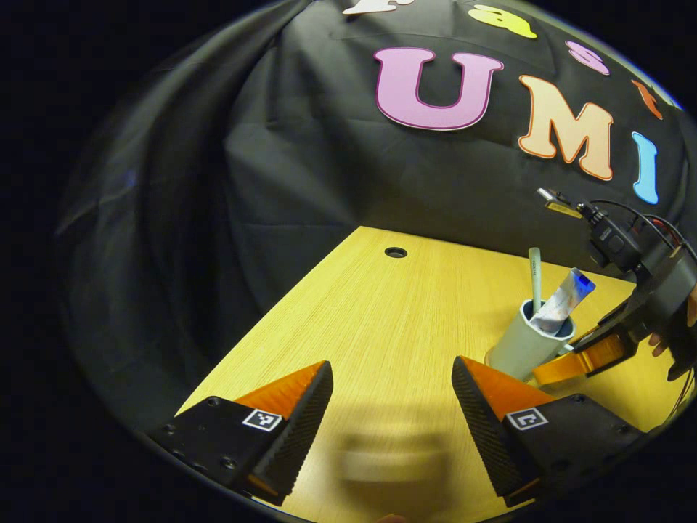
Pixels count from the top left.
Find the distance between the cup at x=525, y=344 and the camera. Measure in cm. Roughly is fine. Roughly 18 cm from the viewpoint.
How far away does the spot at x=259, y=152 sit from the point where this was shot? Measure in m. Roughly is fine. Maybe 0.57 m.
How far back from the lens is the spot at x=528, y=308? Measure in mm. Its depth is about 209 mm.
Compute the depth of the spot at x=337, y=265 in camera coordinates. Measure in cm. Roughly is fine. 47 cm.
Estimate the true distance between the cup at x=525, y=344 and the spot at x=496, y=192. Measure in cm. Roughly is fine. Just about 47 cm.
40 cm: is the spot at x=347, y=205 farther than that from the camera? yep
